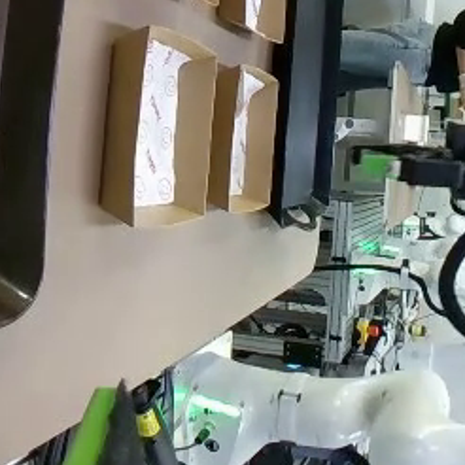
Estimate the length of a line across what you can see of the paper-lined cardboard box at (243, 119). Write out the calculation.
True span ≈ 15.5 cm
Edges: (237, 212), (248, 67)
Apparent span = √((248 - 237)² + (212 - 67)²) = 145 px
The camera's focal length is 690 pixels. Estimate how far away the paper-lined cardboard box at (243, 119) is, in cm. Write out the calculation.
Distance from the camera = focal length · true span / apparent span = 690 · 15.5 / 145 = 73.8 cm
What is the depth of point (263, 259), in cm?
85.8
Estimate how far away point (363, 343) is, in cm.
273.6
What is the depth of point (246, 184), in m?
0.77
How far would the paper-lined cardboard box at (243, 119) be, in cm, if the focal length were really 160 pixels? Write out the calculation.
Distance from the camera = focal length · true span / apparent span = 160 · 15.5 / 145 = 17.1 cm
